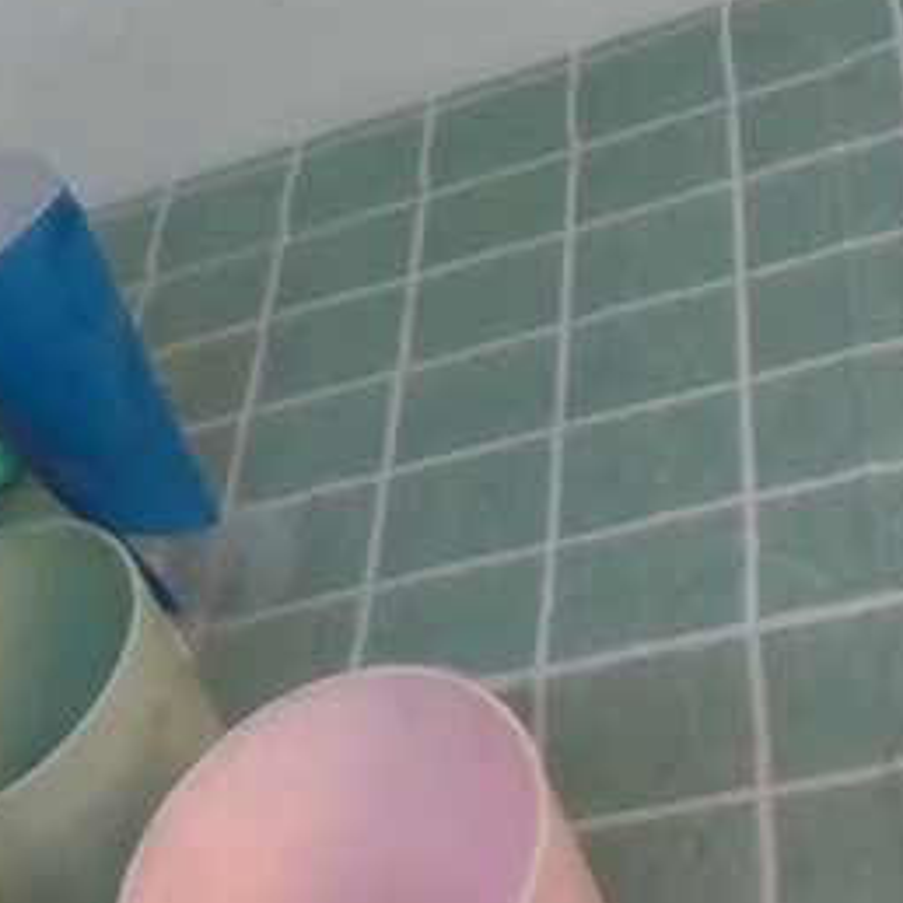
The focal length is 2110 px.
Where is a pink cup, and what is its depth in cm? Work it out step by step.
Location: (348, 901)
Edge pixels: (127, 868), (586, 868)
Size in pixels = 586 − 127 = 459 px
True size ≈ 7.9 cm
Distance from the camera = focal length × true size ÷ size in pixels = 2110 × 7.9 ÷ 459 = 36.3 cm
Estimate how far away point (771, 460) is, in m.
0.500
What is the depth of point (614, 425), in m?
0.534
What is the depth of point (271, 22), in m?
0.691
